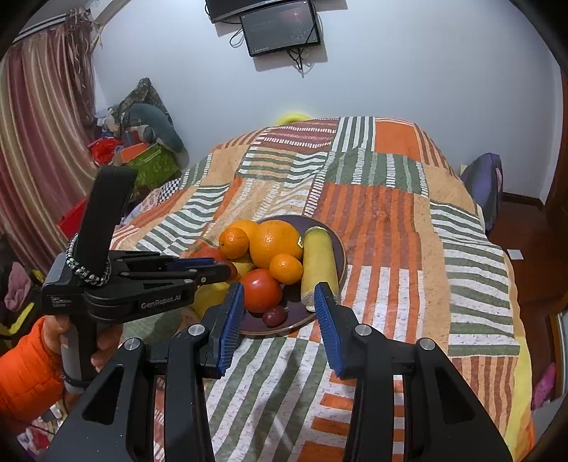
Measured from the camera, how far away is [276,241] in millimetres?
249

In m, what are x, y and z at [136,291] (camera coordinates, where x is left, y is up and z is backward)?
(0.092, -0.036, -0.118)

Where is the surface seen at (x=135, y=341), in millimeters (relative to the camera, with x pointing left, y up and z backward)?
(54, -40, -63)

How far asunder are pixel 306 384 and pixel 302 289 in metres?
0.09

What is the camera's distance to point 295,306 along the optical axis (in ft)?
0.78

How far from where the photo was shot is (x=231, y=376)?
18.5cm

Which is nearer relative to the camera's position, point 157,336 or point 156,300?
point 156,300

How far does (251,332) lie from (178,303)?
9.8cm

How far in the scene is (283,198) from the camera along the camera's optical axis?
42.5cm

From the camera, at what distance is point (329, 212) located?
0.36 m

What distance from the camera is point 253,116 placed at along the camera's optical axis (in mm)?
1232

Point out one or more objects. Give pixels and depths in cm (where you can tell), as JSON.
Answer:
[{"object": "bedspread", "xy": [390, 213], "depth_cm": 32.5}, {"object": "screen", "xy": [280, 26]}, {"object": "plate", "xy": [342, 256], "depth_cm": 25.6}]

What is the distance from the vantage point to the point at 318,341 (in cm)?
19.7

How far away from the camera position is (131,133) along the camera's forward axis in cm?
121.1

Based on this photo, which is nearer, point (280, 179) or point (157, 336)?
point (157, 336)

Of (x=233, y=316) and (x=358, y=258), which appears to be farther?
(x=358, y=258)

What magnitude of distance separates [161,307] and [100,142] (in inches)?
75.18

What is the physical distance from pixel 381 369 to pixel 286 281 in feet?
0.55
